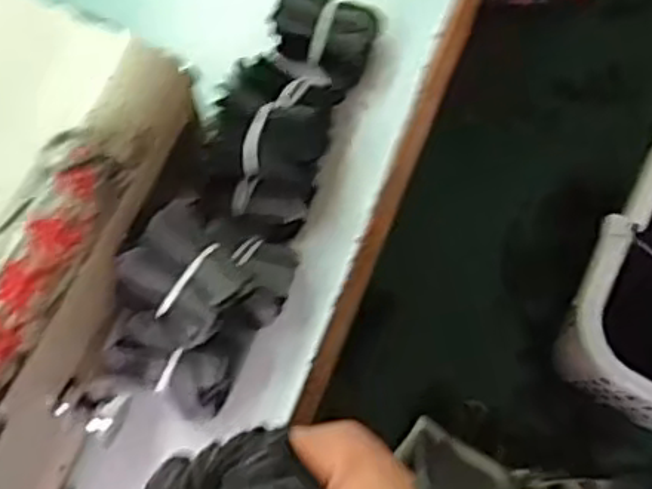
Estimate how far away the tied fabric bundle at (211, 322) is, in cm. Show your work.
Edge pixels: (229, 220), (141, 388)
Physical span ≈ 12.2 cm
Span in pixels = √((229 - 141)² + (388 - 220)²) = 190 px
Focal length ≈ 840 px
Depth = focal length · physical span / span in pixels = 840 · 12.2 / 190 = 53.9 cm
